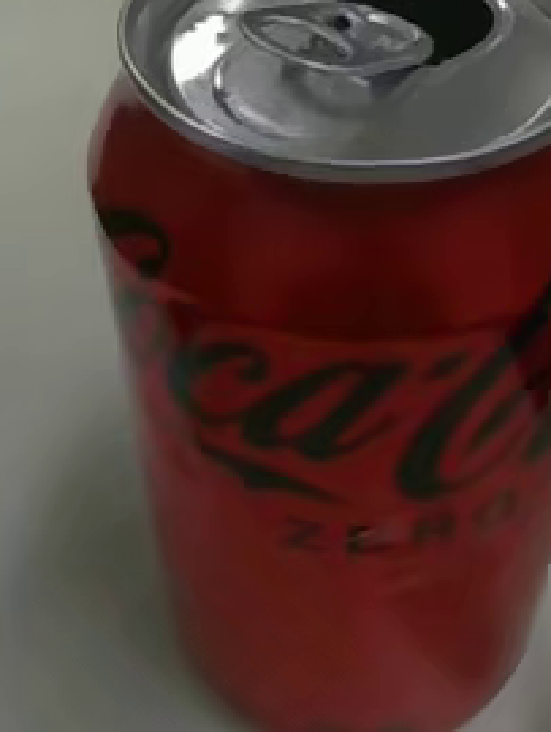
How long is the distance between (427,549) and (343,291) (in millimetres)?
45

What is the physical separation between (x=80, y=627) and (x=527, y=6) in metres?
0.142

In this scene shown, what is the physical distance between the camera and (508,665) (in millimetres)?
186

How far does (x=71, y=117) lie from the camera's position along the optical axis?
12.53 inches

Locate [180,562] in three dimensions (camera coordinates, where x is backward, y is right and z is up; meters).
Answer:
(-0.164, -0.014, -0.029)

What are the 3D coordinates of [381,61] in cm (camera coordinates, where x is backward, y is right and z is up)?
(-11.2, 1.1, 3.3)

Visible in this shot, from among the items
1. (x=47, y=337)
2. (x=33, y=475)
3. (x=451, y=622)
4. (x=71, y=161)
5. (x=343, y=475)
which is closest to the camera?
(x=343, y=475)

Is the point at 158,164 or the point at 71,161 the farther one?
the point at 71,161

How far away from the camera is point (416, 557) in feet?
0.452

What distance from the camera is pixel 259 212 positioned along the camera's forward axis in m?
0.104

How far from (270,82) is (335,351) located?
0.096ft

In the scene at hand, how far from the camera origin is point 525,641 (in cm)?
19.3

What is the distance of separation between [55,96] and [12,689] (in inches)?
7.49

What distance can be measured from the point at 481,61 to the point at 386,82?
0.012 metres

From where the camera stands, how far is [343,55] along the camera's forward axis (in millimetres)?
113

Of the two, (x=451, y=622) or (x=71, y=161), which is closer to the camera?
(x=451, y=622)

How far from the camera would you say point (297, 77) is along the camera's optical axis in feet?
0.364

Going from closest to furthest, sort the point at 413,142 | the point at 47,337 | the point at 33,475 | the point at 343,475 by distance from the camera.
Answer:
the point at 413,142 → the point at 343,475 → the point at 33,475 → the point at 47,337

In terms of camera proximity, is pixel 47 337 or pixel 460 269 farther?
pixel 47 337

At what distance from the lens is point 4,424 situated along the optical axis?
0.241 meters

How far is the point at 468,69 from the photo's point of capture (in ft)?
0.365

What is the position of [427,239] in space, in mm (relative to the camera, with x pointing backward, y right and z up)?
(-104, 15, 12)

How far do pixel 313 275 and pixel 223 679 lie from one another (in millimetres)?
97
